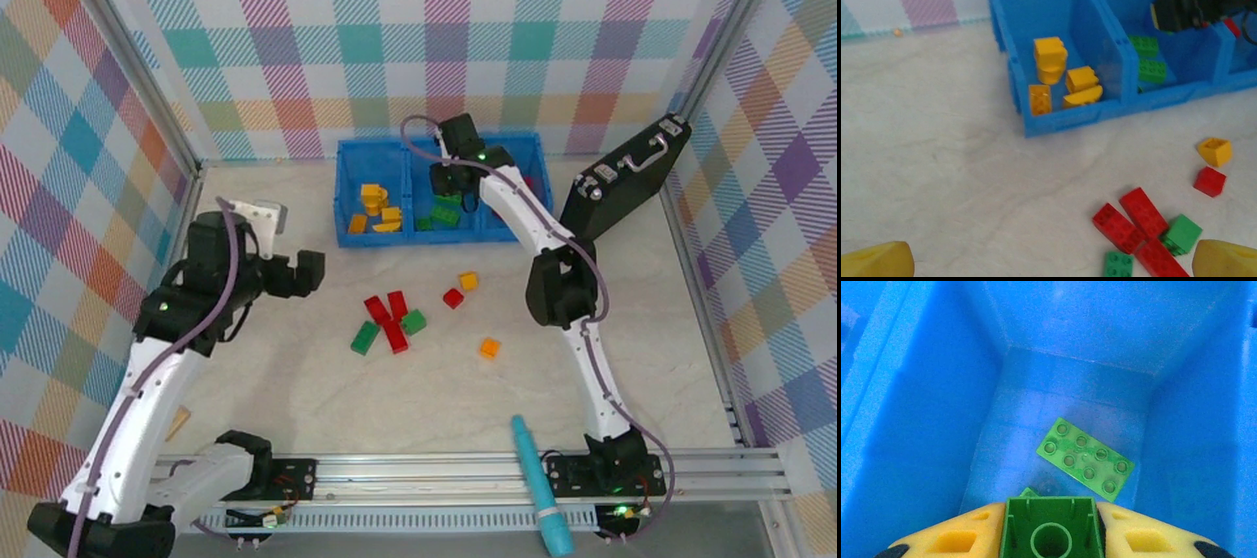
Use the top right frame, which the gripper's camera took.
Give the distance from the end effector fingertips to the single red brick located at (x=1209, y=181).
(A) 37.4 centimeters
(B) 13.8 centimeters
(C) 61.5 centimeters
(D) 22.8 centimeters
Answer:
(A) 37.4 centimeters
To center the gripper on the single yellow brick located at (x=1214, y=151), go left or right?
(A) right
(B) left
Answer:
(A) right
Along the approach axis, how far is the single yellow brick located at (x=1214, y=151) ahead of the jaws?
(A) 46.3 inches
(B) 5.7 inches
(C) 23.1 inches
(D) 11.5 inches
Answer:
(D) 11.5 inches
